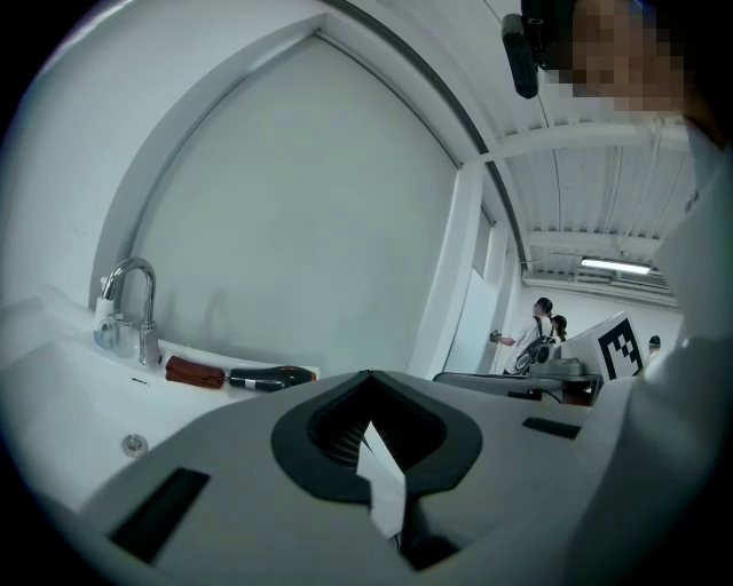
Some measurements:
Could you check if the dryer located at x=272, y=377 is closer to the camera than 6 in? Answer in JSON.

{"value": false}

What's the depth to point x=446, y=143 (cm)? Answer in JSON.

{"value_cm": 117.9}

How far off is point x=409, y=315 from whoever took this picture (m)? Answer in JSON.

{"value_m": 1.096}

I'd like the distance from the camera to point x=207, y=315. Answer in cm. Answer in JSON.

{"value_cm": 47.3}

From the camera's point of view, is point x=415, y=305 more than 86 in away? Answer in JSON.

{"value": false}

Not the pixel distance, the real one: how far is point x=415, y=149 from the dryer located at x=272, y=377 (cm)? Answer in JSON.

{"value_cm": 147.1}

